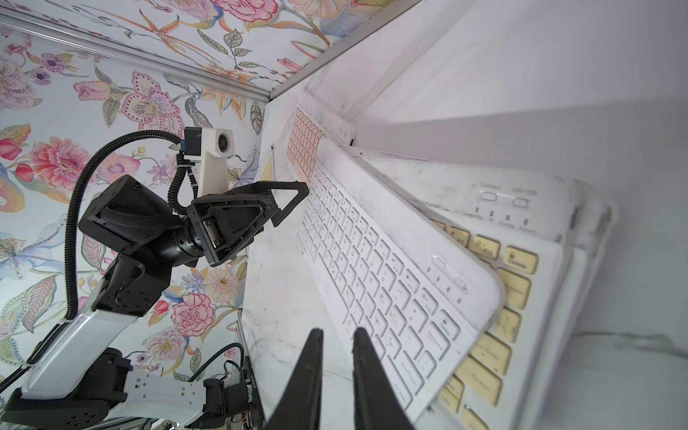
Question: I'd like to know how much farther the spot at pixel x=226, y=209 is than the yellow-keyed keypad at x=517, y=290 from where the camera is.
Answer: 0.126 m

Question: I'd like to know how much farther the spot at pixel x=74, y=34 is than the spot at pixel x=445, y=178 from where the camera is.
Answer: 0.415 m

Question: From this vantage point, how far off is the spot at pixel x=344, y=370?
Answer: 0.300 m

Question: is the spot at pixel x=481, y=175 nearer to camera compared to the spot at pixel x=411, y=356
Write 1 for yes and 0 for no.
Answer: 1

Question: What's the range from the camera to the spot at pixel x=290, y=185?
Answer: 0.320 m

